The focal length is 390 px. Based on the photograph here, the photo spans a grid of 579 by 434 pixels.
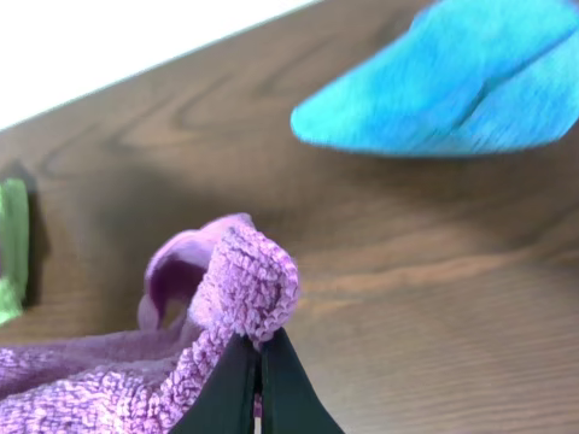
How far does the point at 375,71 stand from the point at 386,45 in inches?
3.23

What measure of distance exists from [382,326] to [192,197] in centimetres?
22.3

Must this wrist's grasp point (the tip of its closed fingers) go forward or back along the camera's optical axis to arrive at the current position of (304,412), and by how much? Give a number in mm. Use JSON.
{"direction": "back", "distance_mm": 37}

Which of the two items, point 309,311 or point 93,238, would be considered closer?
point 309,311

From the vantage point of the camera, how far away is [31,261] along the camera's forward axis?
1.406ft

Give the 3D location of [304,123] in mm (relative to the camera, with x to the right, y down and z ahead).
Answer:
(13, -88, 370)

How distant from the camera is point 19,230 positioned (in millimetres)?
425

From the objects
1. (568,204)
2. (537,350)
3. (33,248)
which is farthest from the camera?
(33,248)

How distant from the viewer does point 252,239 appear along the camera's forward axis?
10.0cm

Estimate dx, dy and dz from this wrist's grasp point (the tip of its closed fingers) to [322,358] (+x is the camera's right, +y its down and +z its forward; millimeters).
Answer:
(35, 80, 224)

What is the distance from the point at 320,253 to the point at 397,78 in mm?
163

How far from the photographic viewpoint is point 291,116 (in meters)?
0.41

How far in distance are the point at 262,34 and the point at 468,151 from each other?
0.27 meters

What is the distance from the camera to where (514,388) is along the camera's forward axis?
282mm

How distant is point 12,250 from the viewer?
40.4cm

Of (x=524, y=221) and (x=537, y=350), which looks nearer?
(x=537, y=350)

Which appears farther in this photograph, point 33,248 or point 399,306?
point 33,248

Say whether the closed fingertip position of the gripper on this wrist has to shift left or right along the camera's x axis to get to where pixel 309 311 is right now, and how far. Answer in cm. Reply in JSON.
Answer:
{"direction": "right", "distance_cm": 2.5}

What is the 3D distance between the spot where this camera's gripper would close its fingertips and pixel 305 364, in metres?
0.24

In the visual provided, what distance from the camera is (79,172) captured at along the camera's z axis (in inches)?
18.02

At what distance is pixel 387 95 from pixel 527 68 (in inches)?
4.18

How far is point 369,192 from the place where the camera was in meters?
0.36

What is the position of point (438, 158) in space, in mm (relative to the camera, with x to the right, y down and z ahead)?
(129, -51, 352)

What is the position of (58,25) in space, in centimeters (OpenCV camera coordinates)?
(-28.2, -23.4, 45.1)

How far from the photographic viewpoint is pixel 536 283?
0.30 m

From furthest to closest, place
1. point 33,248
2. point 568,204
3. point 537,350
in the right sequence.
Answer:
point 33,248 > point 568,204 > point 537,350

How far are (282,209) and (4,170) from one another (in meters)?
0.41
